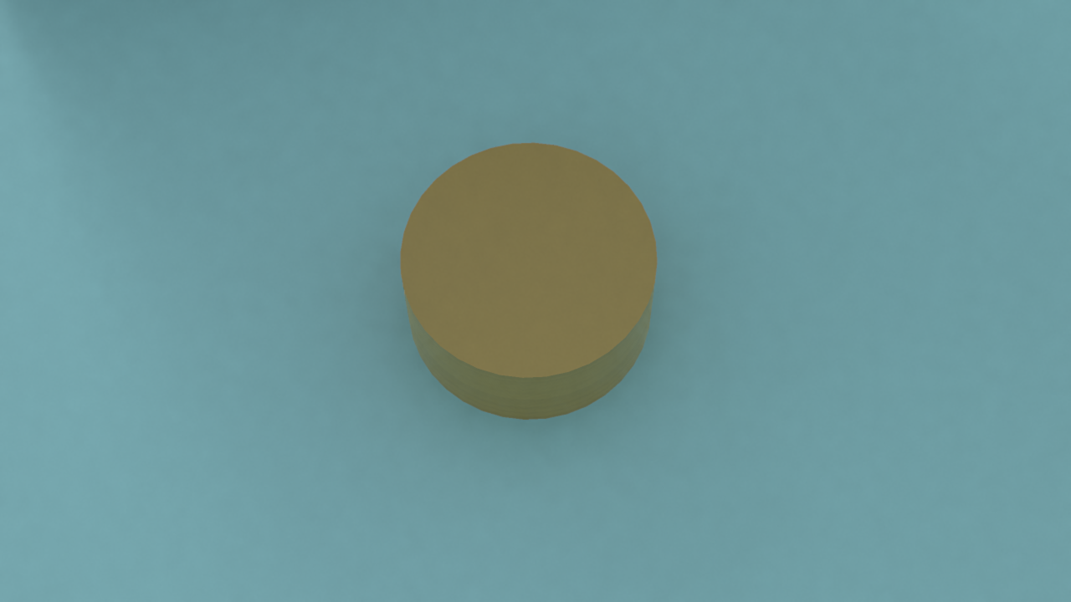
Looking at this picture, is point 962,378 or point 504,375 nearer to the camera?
point 504,375

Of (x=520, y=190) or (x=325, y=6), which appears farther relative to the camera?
(x=325, y=6)

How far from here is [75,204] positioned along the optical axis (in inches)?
13.87

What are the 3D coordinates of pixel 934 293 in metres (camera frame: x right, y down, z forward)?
(0.071, -0.001, 0.344)

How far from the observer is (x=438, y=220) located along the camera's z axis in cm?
32.7

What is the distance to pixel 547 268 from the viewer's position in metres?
0.32

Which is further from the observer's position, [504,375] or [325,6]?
[325,6]

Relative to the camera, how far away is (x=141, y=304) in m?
0.34

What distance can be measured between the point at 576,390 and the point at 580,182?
0.04 m

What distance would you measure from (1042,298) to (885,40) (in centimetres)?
5.8

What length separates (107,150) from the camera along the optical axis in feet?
1.17

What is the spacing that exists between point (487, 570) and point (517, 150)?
0.236 ft

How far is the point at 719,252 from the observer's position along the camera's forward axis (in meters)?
0.35

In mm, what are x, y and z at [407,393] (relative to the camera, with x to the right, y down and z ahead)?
(-22, 16, 338)

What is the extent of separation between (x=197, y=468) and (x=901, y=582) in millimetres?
121

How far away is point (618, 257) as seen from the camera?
0.33 meters

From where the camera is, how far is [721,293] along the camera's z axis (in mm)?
345
